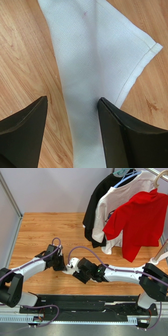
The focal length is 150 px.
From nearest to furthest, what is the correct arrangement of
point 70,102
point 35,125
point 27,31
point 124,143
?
point 124,143, point 35,125, point 27,31, point 70,102

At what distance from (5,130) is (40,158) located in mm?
153

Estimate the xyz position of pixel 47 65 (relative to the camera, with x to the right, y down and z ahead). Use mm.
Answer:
(-44, -21, 175)

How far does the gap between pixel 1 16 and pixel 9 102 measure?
0.322 feet

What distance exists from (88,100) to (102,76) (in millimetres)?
34

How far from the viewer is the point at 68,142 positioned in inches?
7.91

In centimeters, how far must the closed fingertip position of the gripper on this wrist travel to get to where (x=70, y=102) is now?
3.5

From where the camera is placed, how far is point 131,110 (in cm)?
20.9

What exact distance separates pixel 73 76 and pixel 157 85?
11.4cm

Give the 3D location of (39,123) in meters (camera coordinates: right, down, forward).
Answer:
(-0.035, 0.031, 0.116)

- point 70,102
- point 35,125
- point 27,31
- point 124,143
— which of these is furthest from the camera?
point 70,102

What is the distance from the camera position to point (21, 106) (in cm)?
17.9

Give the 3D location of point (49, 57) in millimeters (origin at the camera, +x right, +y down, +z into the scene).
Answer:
(-41, -31, 174)

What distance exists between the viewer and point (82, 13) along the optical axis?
165mm

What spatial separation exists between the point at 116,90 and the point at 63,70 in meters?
0.073

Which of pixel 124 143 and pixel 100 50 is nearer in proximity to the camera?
pixel 124 143

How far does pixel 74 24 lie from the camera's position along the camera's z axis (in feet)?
0.542

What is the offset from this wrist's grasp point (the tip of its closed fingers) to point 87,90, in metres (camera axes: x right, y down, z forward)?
(0.016, -0.009, 0.033)

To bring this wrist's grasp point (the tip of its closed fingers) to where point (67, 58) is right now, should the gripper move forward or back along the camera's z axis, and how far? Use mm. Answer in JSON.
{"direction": "forward", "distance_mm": 23}

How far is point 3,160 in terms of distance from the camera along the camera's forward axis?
0.060 m

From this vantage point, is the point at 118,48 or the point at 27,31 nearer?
the point at 27,31

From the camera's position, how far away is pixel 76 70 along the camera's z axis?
0.176 meters

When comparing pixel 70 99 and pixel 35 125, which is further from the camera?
pixel 70 99

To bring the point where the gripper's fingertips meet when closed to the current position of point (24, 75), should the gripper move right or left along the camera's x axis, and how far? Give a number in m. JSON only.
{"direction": "left", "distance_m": 0.058}

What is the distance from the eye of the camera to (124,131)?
0.244 ft

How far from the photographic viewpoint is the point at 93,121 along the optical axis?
0.633 feet

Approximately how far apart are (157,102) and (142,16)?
0.115 metres
